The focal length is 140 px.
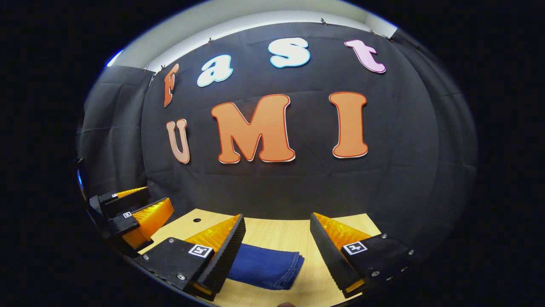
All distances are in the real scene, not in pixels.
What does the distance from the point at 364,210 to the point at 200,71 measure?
4.059 feet

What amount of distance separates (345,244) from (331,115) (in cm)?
50.5

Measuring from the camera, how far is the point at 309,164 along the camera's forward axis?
0.541 metres

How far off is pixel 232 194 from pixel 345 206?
0.588m

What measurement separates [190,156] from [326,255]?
0.769 m

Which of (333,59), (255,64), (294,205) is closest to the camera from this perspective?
(333,59)

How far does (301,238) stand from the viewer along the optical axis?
1.618ft

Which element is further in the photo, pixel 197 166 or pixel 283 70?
pixel 197 166

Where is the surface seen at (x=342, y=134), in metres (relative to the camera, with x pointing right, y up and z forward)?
(0.272, 0.102, 0.482)

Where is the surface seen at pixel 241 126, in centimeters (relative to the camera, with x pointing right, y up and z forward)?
(-13.6, 14.3, 54.8)

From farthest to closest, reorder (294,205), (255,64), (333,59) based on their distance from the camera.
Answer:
(294,205), (255,64), (333,59)

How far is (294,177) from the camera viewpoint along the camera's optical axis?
57.1 cm

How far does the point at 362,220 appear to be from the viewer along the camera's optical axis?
0.535 meters

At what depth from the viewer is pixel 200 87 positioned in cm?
54.3

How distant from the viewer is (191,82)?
543 mm

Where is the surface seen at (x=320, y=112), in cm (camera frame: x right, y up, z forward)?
(18.2, 19.5, 47.8)

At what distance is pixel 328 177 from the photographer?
1.785 feet

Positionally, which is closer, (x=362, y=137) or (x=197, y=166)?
(x=362, y=137)

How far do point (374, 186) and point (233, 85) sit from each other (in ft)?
2.811

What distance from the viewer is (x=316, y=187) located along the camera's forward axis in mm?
568

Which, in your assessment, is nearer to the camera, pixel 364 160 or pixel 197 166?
pixel 364 160

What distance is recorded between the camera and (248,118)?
53.6 centimetres

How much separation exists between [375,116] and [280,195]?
587 millimetres
